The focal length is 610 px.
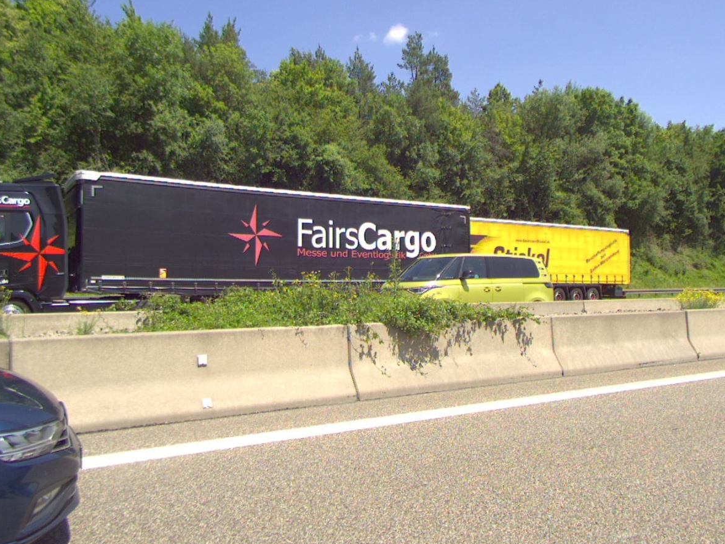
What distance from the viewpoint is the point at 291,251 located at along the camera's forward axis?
18813mm

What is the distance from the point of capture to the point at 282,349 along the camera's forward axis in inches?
261

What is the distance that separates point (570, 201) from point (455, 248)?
33.2m

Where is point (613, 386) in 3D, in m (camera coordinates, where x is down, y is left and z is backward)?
(1.39, -3.15, -7.79)

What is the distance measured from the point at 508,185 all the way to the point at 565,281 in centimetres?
3605

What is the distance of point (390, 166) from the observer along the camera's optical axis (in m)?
43.8

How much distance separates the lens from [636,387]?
7871 mm

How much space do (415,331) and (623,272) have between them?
3028 cm

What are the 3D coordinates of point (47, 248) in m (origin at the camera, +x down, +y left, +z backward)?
(-0.57, 7.98, -14.95)

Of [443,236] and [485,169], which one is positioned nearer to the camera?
[443,236]

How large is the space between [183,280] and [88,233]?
2.76 meters

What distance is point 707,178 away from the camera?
70.2 metres

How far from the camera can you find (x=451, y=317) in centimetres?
787

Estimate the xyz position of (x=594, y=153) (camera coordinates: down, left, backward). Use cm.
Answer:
(-1014, -2061, -5486)

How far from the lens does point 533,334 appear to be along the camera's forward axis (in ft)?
28.9

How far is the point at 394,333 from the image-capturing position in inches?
293

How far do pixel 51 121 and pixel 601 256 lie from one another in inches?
1186

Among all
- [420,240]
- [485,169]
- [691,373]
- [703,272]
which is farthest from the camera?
[703,272]

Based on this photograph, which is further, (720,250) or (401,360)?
(720,250)

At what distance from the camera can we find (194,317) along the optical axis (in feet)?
25.4

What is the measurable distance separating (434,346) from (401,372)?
2.06 ft

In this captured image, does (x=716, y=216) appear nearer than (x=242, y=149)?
No

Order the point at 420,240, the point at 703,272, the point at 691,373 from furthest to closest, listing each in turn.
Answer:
the point at 703,272, the point at 420,240, the point at 691,373
